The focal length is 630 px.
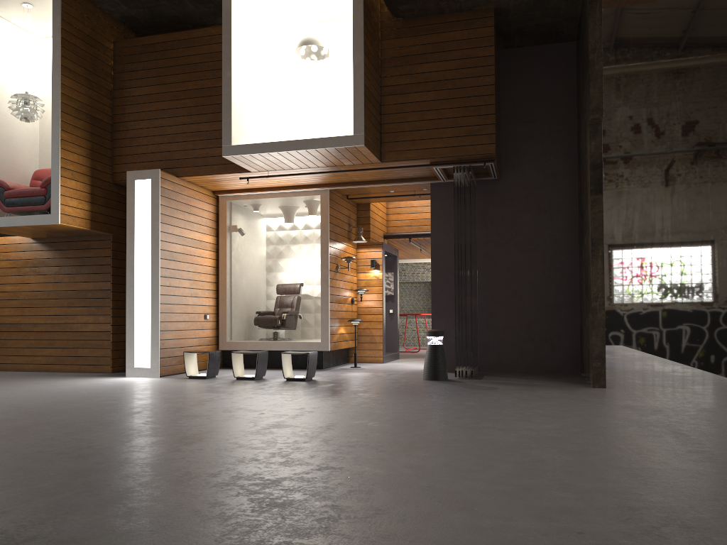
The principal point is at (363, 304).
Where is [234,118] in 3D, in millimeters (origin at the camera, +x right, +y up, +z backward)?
(-1763, 2533, -8604)

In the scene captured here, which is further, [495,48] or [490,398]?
[495,48]

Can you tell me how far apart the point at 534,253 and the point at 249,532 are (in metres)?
8.04

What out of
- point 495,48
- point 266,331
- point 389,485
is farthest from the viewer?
point 266,331

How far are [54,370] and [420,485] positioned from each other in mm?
8909

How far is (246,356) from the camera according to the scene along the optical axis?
1099 centimetres

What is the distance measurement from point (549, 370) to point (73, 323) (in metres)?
7.61

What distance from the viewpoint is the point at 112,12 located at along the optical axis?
394 inches

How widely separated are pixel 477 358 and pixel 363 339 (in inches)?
120

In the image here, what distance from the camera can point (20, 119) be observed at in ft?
30.8

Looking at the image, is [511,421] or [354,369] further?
[354,369]

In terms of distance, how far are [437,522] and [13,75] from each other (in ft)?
34.5

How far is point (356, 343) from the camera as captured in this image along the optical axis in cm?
1099

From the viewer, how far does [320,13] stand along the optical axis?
387 inches

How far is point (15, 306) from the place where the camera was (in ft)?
34.5

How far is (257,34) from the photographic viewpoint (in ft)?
30.7

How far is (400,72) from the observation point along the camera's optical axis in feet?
29.1

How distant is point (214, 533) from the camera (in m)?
2.47

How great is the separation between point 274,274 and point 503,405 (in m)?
7.31

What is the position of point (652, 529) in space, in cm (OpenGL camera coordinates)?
(115, -89, -249)

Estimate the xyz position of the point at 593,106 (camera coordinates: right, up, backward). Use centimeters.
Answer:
(273, 234, -745)

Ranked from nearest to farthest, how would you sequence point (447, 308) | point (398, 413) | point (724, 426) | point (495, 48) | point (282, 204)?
point (724, 426)
point (398, 413)
point (495, 48)
point (447, 308)
point (282, 204)

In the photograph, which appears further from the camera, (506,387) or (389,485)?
(506,387)
